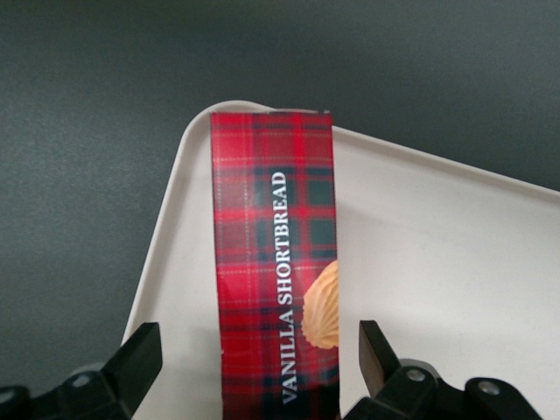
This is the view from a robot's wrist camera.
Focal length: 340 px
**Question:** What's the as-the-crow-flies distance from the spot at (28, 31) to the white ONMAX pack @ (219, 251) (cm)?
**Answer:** no white ONMAX pack in this image

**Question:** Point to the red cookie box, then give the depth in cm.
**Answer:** (273, 263), 11.6 centimetres

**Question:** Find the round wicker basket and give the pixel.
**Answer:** not in the image

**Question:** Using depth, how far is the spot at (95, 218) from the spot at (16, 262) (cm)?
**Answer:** 4.7 centimetres

